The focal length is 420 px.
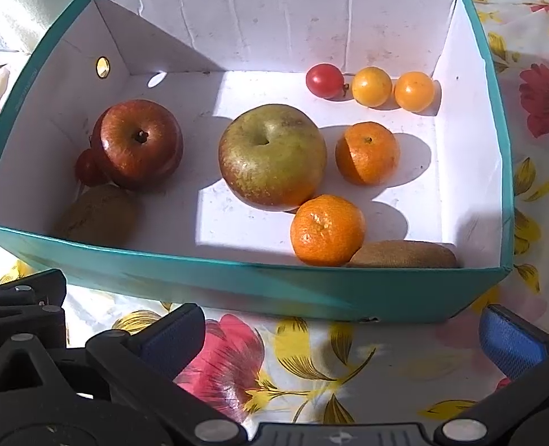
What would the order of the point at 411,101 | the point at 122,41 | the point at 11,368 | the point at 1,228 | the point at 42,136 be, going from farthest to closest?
1. the point at 122,41
2. the point at 411,101
3. the point at 42,136
4. the point at 1,228
5. the point at 11,368

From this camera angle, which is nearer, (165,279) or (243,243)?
(165,279)

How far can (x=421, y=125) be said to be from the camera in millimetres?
308

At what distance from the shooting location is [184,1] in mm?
283

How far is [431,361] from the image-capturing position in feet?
0.78

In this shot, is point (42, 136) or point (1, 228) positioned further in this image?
point (42, 136)

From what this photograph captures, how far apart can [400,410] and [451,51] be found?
24.9 centimetres

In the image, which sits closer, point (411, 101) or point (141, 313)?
point (141, 313)

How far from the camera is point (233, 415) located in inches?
9.49

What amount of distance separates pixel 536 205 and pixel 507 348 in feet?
0.72

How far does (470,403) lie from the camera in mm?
223

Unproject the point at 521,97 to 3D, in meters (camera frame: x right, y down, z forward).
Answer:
(0.210, -0.109, 0.307)

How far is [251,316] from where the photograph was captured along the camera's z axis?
0.26 metres

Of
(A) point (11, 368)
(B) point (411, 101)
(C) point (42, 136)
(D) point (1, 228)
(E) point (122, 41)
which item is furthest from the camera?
(E) point (122, 41)

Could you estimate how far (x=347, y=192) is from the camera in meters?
0.29

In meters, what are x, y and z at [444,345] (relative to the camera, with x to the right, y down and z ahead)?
(0.105, 0.079, 0.241)

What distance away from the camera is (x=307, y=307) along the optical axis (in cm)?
22.9

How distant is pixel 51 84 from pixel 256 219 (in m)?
0.18

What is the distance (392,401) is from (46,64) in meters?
0.33

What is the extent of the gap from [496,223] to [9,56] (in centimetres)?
52.4

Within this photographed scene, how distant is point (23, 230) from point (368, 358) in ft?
0.79

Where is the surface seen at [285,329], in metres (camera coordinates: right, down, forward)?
(0.006, 0.067, 0.259)

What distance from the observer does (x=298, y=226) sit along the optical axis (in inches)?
9.96
